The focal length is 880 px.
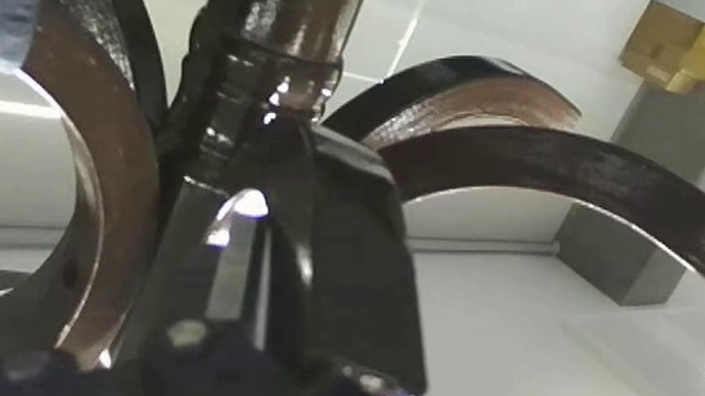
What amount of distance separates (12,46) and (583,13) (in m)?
3.978

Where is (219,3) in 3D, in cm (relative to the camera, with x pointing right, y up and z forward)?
(-3.5, 5.1, 22.7)

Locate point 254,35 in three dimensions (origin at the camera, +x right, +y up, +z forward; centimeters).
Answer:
(-2.5, 4.2, 22.5)

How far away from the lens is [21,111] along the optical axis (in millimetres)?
2509

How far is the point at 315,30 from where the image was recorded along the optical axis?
0.746ft

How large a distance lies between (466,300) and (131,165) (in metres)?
3.737

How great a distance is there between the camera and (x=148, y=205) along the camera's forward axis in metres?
0.232

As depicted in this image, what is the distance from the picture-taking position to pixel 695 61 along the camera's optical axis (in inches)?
165.34

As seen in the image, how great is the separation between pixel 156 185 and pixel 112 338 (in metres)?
0.053

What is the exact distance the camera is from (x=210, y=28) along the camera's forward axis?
22.9 centimetres

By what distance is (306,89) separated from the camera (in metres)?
0.235

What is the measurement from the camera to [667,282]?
4.774 m

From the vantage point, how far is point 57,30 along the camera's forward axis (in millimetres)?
189

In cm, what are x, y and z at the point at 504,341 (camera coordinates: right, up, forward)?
(61.5, -57.5, 362.7)

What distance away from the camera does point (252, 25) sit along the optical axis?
224 mm
